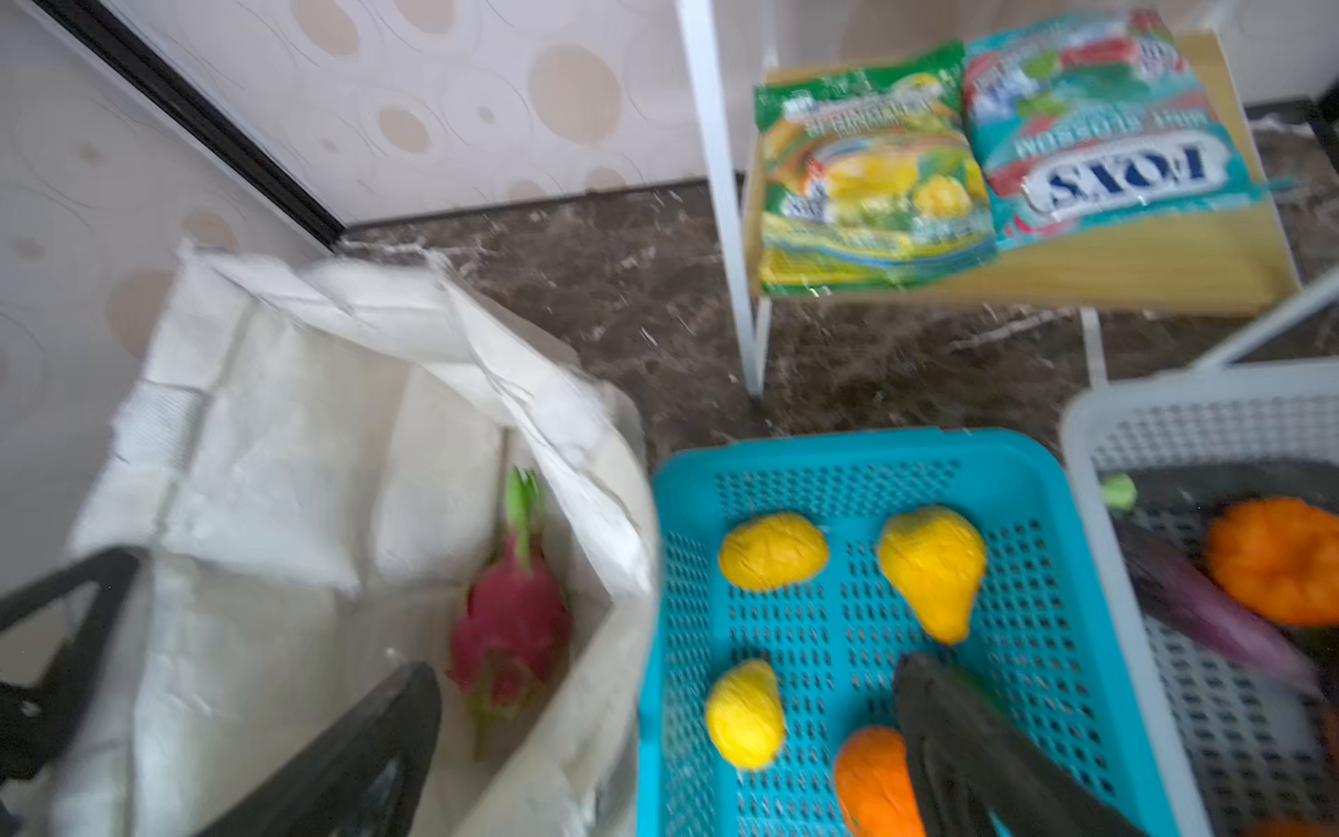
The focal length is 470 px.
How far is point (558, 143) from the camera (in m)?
0.577
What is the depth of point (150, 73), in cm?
50.0
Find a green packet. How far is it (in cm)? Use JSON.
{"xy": [870, 172], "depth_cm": 27.8}
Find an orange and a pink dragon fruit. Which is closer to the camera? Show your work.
Orange: pixel (870, 786), depth ≈ 28.4 cm
Pink dragon fruit: pixel (507, 629), depth ≈ 33.3 cm
Compare the depths: 28.4 < 33.3
Closer: orange
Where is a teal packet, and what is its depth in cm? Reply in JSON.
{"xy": [1100, 130], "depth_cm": 26.2}
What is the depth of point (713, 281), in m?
0.514
